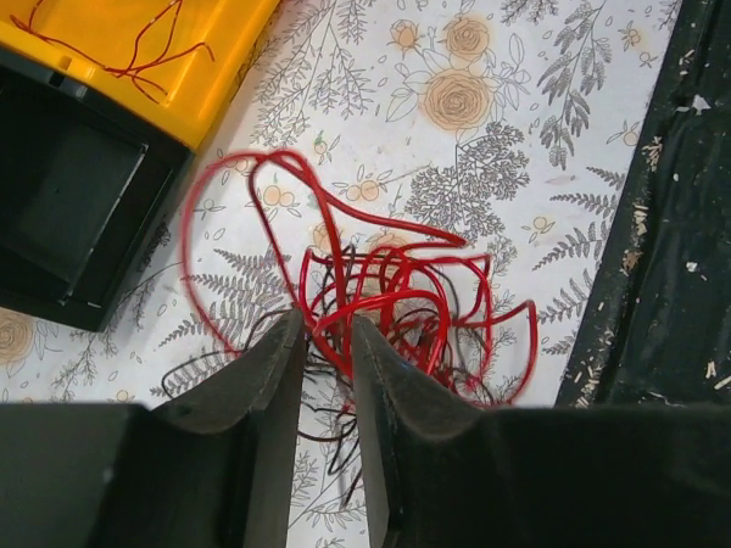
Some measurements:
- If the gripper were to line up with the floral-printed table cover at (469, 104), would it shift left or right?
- Pretty sure it's right.
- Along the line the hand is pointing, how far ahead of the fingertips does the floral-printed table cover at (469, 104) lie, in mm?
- I'd say 183 mm.
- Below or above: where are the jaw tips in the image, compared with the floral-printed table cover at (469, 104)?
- The jaw tips appear below the floral-printed table cover at (469, 104) in the image.
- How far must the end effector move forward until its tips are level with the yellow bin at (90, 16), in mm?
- Roughly 263 mm.
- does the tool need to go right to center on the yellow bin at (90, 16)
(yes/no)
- no
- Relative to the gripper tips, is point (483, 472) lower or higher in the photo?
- Point (483, 472) is lower in the photo.
